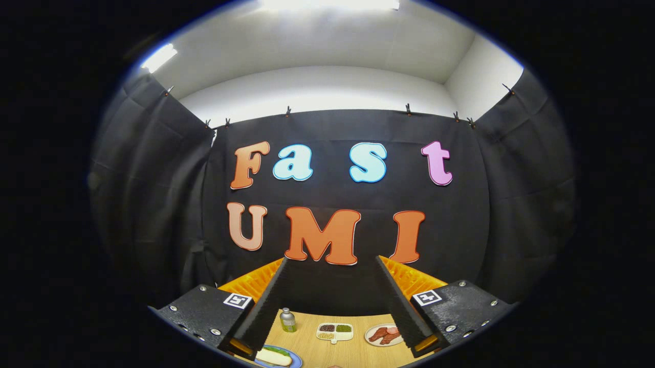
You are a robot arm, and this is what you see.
- Can you tell me whether the point at column 303, row 85 or the point at column 455, row 188 is closer to the camera?
- the point at column 455, row 188
- Compute the depth of the point at column 359, row 67 in camera coordinates. I need it in cm.
- 153.2cm
- Find the depth of the point at column 347, row 190. I need it in cm.
- 77.2cm
- What's the depth to the point at column 433, row 86? I need it in cm.
- 146.9cm
- If I'm looking through this camera, how far away is the point at column 394, row 164? I need it in cm.
- 76.8cm
